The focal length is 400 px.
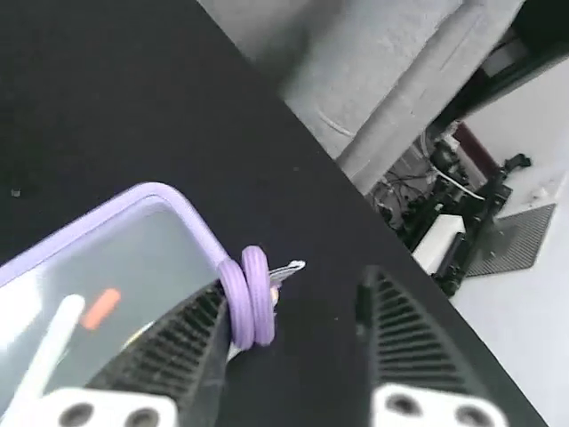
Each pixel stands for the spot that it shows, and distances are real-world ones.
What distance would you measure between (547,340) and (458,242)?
1.577 ft

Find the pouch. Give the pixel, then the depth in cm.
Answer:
(116, 259), 27.7 cm

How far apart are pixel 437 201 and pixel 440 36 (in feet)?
3.435

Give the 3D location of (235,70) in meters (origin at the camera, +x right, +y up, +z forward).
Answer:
(-0.040, 0.127, 0.368)

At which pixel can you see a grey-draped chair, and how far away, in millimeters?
[392, 79], 458 millimeters

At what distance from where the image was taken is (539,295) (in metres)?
0.927

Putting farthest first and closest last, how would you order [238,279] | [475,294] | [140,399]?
[475,294], [238,279], [140,399]

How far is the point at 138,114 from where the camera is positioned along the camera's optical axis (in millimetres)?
312

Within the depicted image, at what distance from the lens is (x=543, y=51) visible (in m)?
1.371

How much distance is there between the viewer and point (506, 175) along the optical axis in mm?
1508

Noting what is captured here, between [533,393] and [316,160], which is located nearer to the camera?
[316,160]

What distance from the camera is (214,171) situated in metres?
0.328

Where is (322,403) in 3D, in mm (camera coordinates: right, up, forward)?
(33, -149, 309)

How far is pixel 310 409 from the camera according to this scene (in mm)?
303

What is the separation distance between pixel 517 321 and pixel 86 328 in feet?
3.106

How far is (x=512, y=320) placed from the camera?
923mm

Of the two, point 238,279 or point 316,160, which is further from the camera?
point 316,160

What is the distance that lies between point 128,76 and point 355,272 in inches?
9.84

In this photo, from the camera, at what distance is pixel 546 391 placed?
71.7 cm
